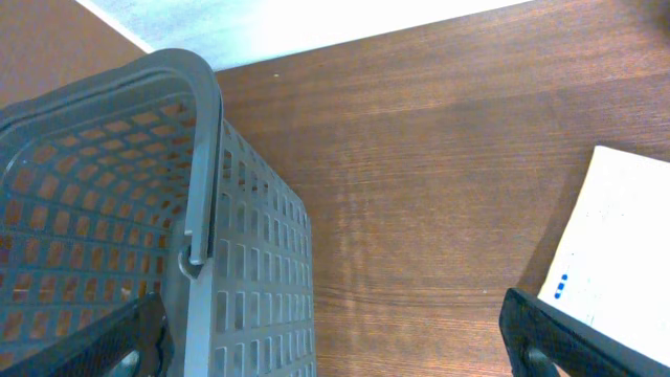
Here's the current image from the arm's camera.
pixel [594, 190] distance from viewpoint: 38.3 centimetres
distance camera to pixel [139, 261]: 48.6 centimetres
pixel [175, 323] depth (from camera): 50.0 centimetres
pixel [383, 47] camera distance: 54.8 centimetres
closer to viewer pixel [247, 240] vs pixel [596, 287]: pixel [247, 240]
